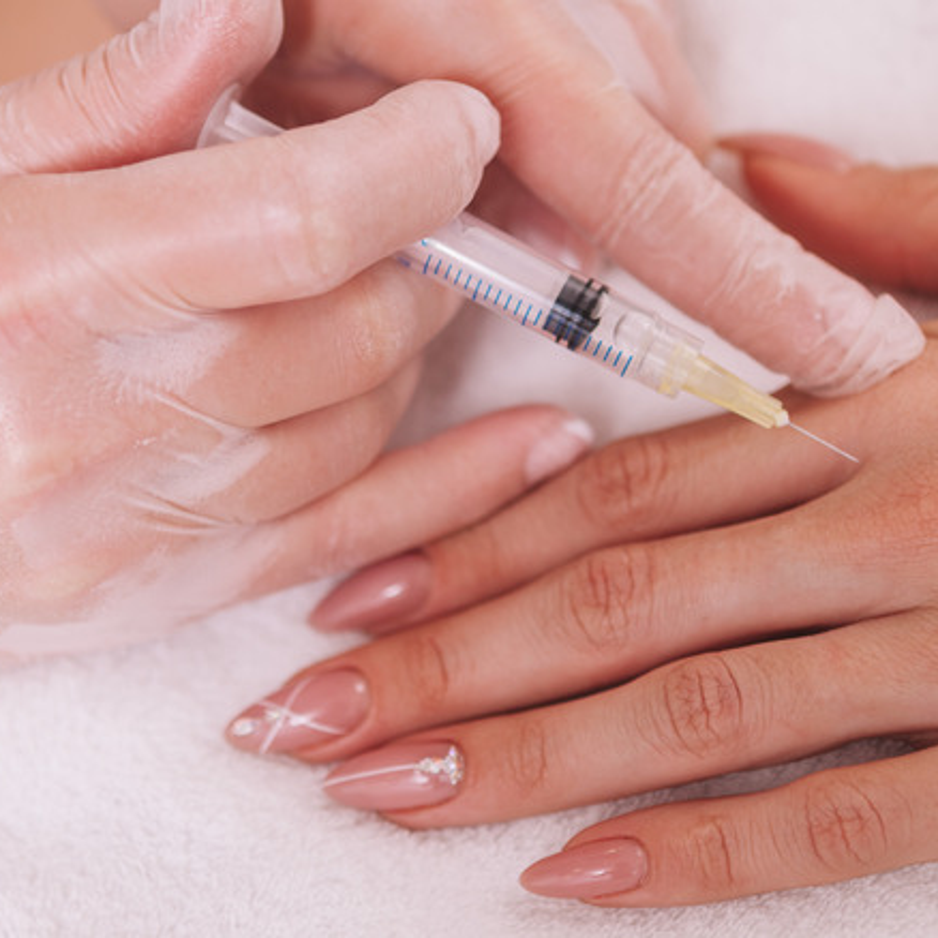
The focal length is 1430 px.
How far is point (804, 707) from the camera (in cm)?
18.0
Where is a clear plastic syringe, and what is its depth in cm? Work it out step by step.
Pixel: (551, 298)
Edges: (213, 118), (787, 422)
Apparent size = √((787 - 213)² + (422 - 118)²) = 650 px
Physical size ≈ 8.5 cm
Distance from the camera = focal length · physical size / apparent size = 1430 · 8.5 / 650 = 18.7 cm
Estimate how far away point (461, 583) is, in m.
0.208
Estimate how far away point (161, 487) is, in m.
0.186
